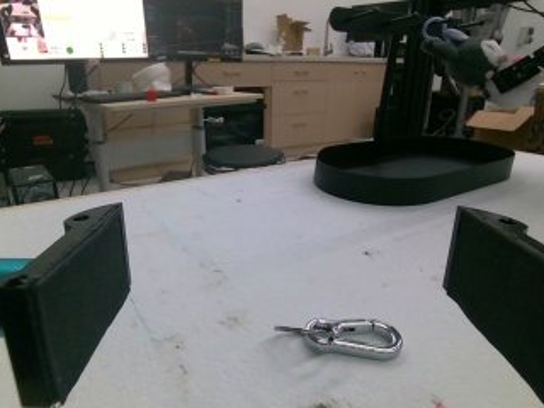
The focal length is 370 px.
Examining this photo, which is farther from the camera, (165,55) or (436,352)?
(165,55)

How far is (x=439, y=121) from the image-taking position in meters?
2.789

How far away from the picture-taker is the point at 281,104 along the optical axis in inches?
113.54

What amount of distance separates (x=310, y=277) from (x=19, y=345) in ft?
0.683

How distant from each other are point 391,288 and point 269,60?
263.2cm

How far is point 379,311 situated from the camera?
8.65 inches

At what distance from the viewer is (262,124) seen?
2886 millimetres

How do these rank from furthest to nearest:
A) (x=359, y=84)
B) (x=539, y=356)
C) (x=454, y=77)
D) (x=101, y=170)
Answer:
(x=359, y=84) > (x=101, y=170) > (x=454, y=77) > (x=539, y=356)

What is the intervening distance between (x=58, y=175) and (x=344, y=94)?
2.308 meters

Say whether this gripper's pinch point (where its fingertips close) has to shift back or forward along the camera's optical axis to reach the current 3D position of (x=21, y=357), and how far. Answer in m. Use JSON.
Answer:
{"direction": "back", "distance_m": 0.058}

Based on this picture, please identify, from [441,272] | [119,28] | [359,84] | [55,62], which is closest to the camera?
[441,272]

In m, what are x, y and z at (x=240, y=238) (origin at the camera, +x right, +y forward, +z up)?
(-0.027, 0.306, -0.029)

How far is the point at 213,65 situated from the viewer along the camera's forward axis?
245.2 centimetres

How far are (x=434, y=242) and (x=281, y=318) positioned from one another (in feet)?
0.538

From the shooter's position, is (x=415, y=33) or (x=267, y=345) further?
(x=415, y=33)

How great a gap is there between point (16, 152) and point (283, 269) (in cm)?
258.6

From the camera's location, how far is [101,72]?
1.851 m

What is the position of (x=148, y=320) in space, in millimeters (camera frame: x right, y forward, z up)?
(-70, 204, -66)

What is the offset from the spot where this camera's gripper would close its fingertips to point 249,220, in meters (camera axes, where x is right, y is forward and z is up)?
(-0.025, 0.228, -0.007)

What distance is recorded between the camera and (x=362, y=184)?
1.258 ft

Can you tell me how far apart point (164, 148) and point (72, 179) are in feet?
2.978

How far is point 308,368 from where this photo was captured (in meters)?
0.177

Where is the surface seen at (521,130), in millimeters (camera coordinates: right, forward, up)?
(1385, 2129, 413)

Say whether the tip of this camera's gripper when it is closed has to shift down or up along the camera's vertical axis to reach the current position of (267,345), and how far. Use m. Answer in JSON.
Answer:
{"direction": "down", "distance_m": 0.066}

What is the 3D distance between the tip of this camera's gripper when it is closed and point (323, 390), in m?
0.093

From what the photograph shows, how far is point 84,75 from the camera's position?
157.6 centimetres

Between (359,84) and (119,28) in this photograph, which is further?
(359,84)
